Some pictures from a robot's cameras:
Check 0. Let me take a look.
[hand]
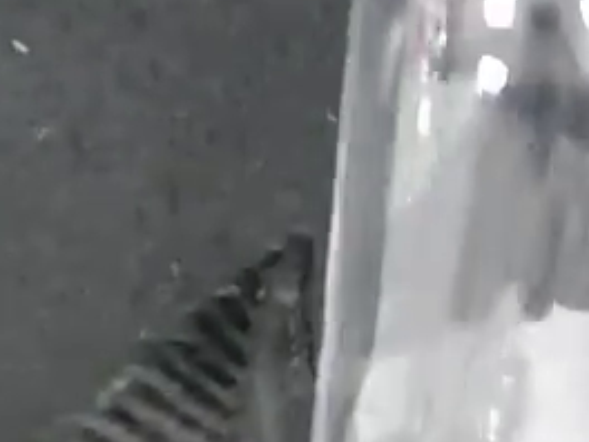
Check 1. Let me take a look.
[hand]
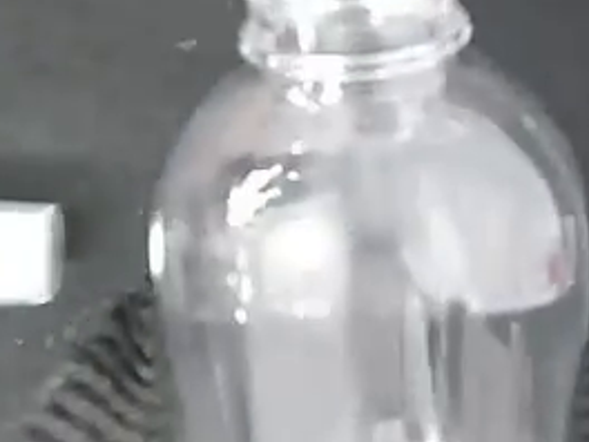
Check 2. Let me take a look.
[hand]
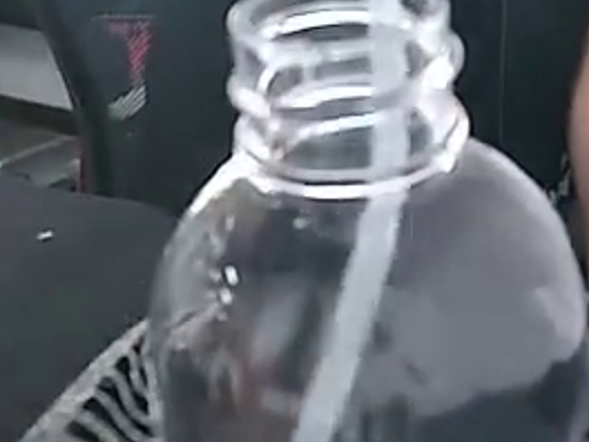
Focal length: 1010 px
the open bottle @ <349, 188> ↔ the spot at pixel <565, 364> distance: 2.9 centimetres
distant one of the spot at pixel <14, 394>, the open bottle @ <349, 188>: the spot at pixel <14, 394>
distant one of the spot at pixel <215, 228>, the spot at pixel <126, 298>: the spot at pixel <126, 298>
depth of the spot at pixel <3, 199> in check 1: 18.9 centimetres
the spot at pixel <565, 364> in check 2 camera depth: 9.9 centimetres
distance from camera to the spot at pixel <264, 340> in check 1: 11.0 centimetres
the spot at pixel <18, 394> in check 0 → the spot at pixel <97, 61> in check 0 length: 5.6 centimetres
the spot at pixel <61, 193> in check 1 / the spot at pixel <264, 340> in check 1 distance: 9.0 centimetres
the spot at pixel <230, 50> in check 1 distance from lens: 17.9 centimetres
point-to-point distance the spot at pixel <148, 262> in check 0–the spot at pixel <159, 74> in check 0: 2.8 centimetres
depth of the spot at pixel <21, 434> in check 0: 16.4 centimetres
